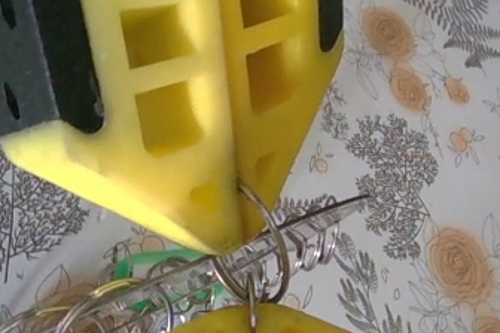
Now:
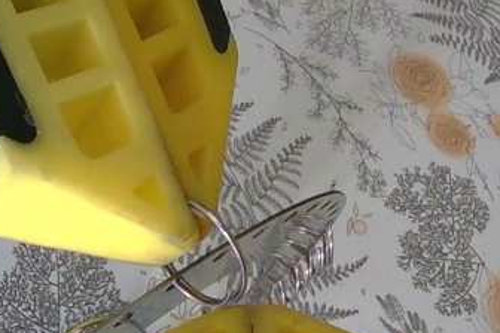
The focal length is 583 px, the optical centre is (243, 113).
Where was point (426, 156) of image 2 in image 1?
[386, 107]
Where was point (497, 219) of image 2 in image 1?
[444, 175]
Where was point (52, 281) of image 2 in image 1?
[7, 181]
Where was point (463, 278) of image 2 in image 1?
[410, 226]
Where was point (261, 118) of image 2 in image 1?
hidden
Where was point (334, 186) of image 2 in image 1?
hidden
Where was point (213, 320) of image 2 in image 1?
on the gripper
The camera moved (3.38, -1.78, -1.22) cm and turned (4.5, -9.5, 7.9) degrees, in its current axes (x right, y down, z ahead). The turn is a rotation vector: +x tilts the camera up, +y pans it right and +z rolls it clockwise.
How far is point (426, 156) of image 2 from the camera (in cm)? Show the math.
Same point in image 1: (386, 107)
Lens distortion: small
Without the rotation = (386, 107) rotated by (-4.5, 9.5, -7.9) degrees = (495, 126)
Shift in x = 495 − 426 = 69 px
Pixels from centre = 495 − 243 = 252 px
Depth = (focal length × move right − pixels from centre × move ahead) ÷ shift = (583 × 3.38 − 252 × (-1.22)) ÷ 69 = (1970.54 − (-307.44)) ÷ 69 = 2277.98 ÷ 69 = 33.0 cm
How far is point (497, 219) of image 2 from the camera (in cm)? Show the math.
Same point in image 1: (444, 175)
Lens distortion: small
Without the rotation = (444, 175) rotated by (-4.5, 9.5, -7.9) degrees = (573, 190)
Shift in x = 573 − 497 = 76 px
Pixels from centre = 573 − 243 = 330 px
Depth = (focal length × move right − pixels from centre × move ahead) ÷ shift = (583 × 3.38 − 330 × (-1.22)) ÷ 76 = (1970.54 − (-402.6)) ÷ 76 = 2373.14 ÷ 76 = 31.2 cm
